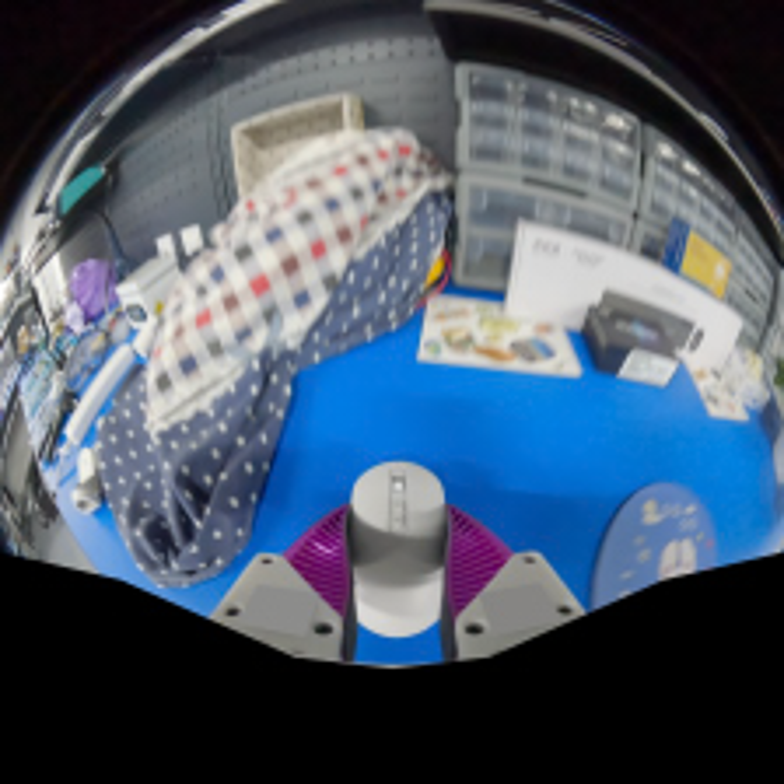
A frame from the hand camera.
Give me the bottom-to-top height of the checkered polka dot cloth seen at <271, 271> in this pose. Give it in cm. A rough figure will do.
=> The checkered polka dot cloth seen at <271, 271> stands 24 centimetres high.
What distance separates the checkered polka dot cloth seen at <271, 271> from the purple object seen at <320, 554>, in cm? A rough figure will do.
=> The 3D distance between the checkered polka dot cloth seen at <271, 271> and the purple object seen at <320, 554> comes to 26 centimetres.
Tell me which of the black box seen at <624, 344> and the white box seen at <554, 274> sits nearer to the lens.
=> Looking at the black box seen at <624, 344> and the white box seen at <554, 274>, what sits nearer the lens is the black box.
